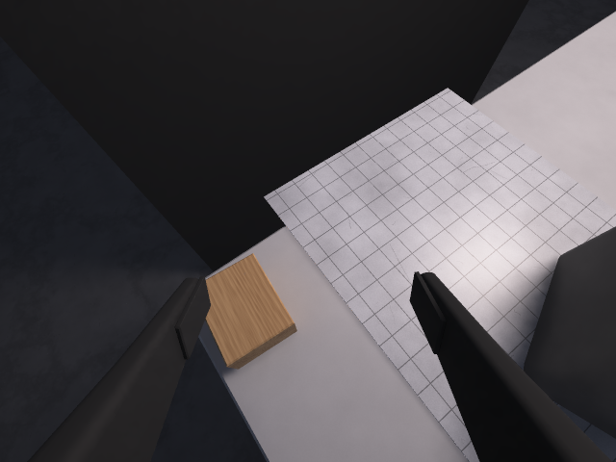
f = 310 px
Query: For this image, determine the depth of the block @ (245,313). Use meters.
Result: 0.205
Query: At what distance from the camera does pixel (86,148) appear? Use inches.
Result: 44.6
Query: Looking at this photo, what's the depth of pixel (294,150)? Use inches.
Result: 27.7
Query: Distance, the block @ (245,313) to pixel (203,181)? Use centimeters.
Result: 45.1
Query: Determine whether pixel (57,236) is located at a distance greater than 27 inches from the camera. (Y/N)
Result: Y.
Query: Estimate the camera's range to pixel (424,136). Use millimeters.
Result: 315
